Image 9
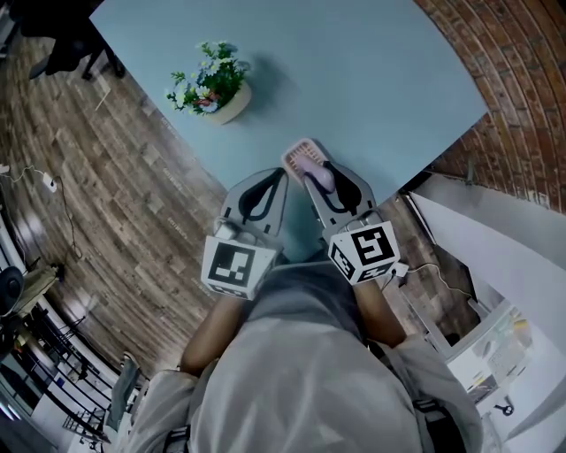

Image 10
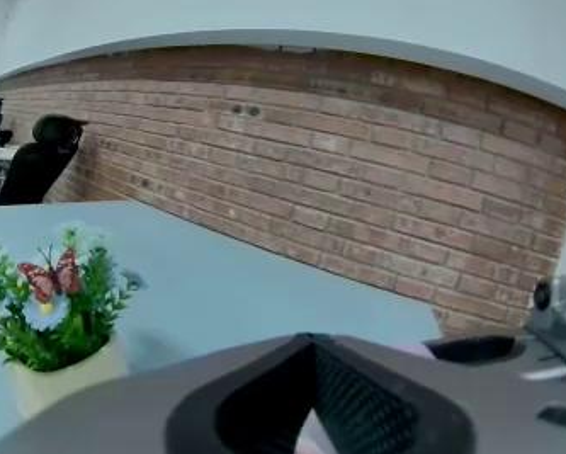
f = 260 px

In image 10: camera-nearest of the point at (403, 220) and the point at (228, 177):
the point at (403, 220)
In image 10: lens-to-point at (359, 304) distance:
60 centimetres
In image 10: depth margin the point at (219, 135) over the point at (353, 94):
19 centimetres
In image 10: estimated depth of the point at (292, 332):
45 centimetres
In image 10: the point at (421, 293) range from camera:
68 centimetres
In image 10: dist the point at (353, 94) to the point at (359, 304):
60 centimetres
